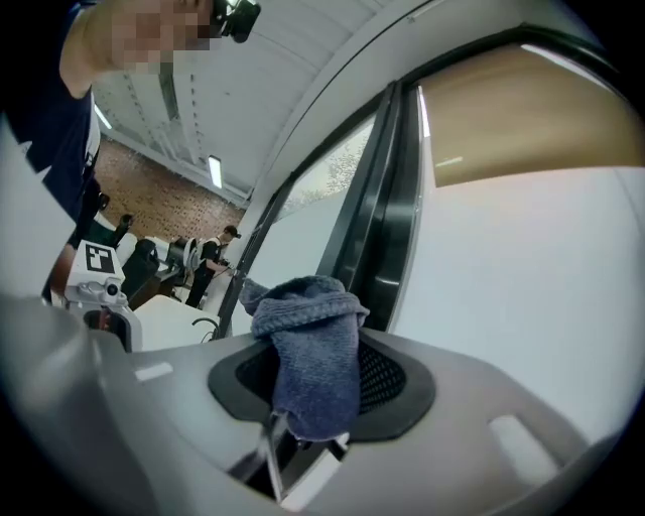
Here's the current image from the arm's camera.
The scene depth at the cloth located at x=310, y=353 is 7.8 cm.
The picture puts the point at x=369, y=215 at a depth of 32.2 cm.
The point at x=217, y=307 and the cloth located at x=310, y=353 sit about 280.3 cm from each other.
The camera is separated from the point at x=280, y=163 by 181.8 cm.
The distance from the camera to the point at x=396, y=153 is 37.5 cm.
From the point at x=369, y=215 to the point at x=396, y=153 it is 24.6 cm.
